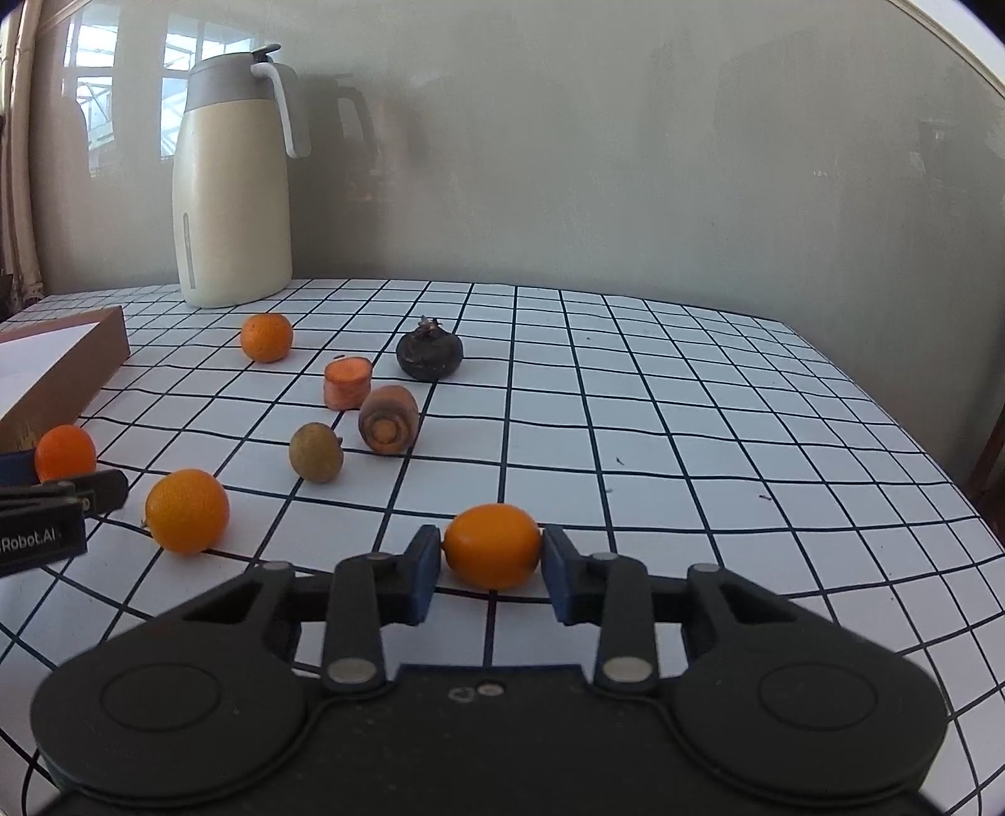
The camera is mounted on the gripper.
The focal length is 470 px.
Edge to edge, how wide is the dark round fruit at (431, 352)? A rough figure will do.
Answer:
4 centimeters.
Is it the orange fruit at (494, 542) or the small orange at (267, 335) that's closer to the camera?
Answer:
The orange fruit.
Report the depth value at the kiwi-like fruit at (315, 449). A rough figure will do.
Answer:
19 centimeters.
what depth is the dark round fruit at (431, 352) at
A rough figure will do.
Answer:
29 centimeters.
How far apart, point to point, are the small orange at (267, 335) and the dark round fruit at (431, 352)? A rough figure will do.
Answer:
12 centimeters.
